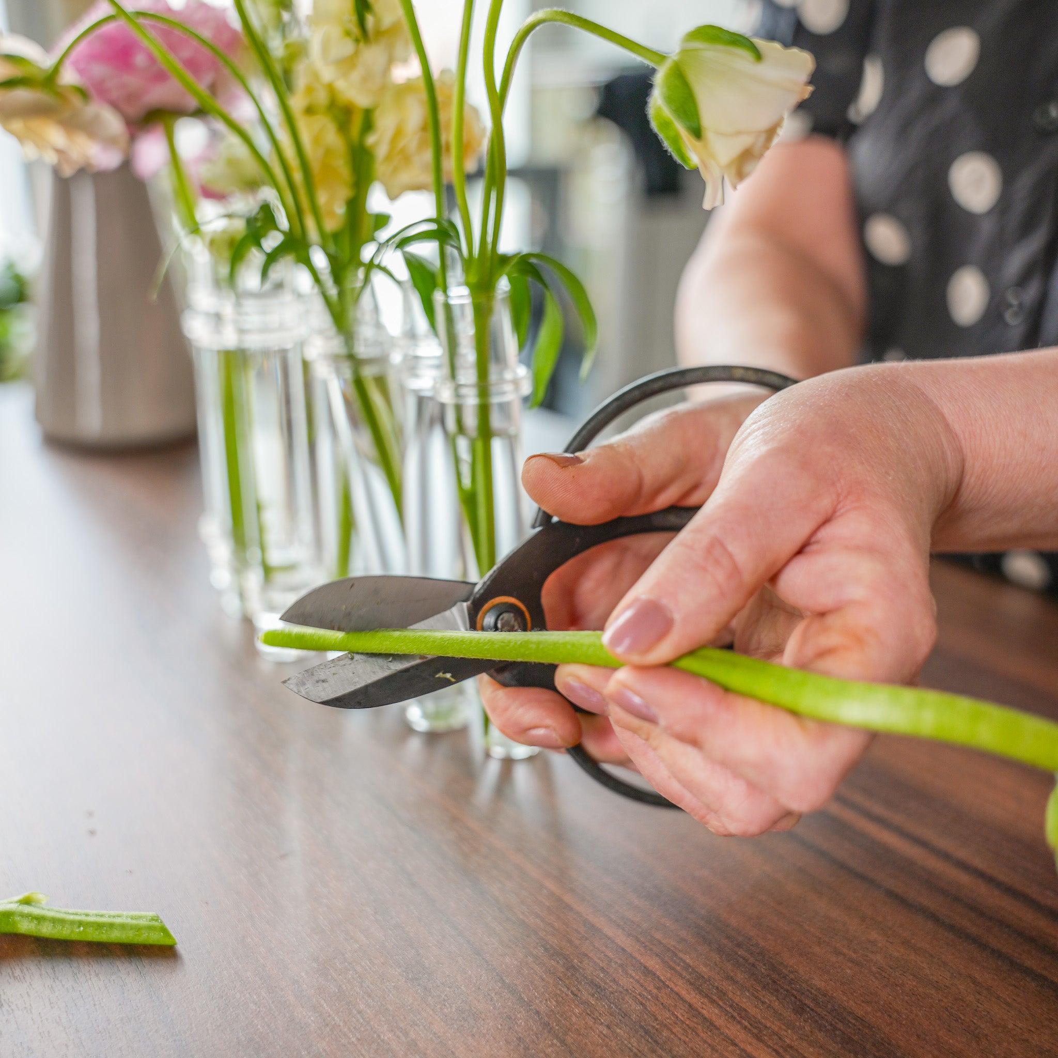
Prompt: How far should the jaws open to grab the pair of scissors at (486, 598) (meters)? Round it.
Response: My estimate is 0.09 m.

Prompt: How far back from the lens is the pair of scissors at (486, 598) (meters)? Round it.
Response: 0.49 m, roughly.

